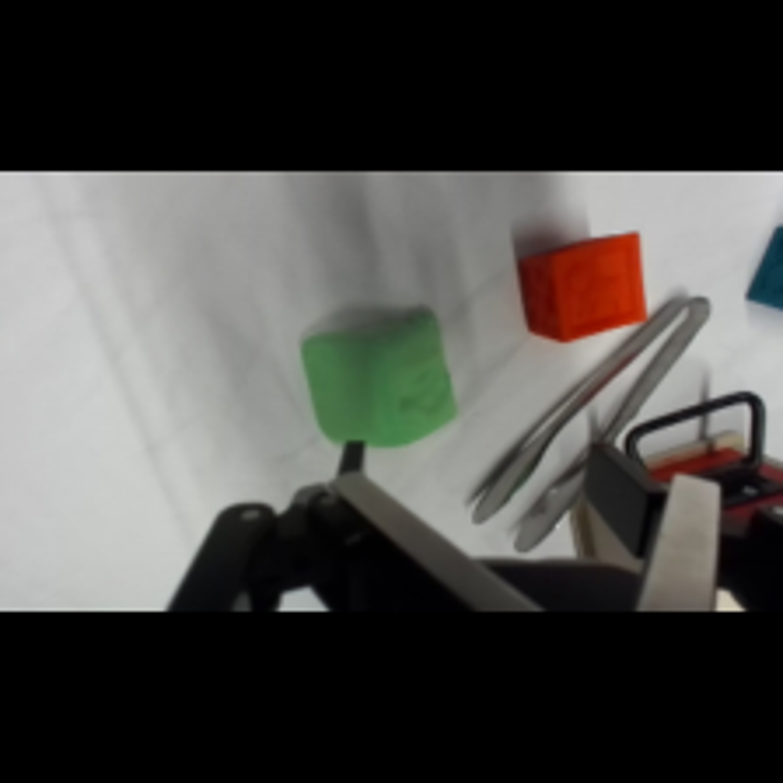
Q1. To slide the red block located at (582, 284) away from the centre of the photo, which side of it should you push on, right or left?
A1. Left

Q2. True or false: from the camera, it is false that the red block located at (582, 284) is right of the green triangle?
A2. False

